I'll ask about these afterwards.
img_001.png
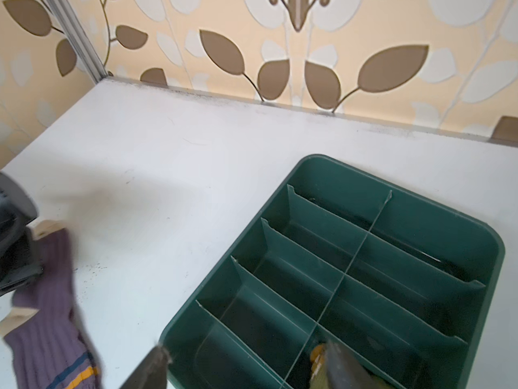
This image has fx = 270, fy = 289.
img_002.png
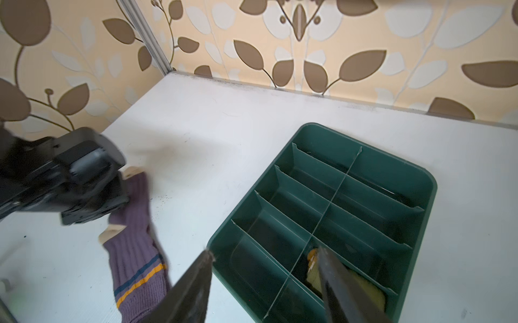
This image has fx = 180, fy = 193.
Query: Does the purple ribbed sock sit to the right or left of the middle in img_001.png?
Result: Left.
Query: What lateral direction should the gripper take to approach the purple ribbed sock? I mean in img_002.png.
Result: Left.
